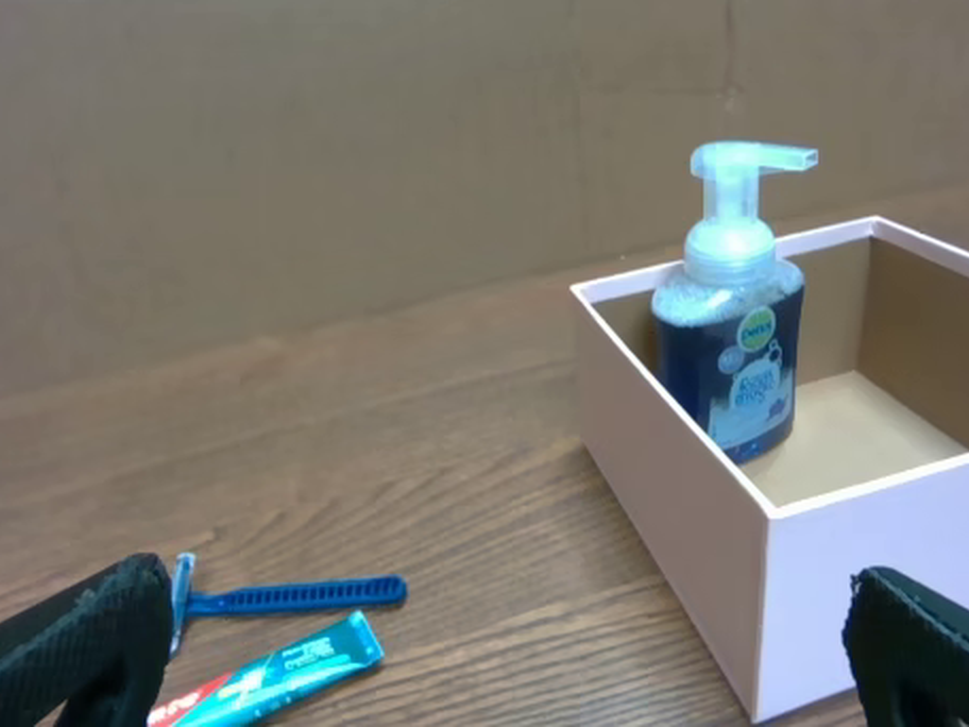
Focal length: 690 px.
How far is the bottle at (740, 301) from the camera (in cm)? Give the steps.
Actual span ≈ 6.7 cm
Endpoints: (655, 294), (799, 307)
Span in the image = √((799 - 655)² + (307 - 294)²) = 145 px
Distance from the camera = focal length · actual span / span in the image = 690 · 6.7 / 145 = 31.9 cm
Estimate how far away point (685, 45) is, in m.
0.59
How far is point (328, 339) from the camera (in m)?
0.58
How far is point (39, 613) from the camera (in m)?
0.07
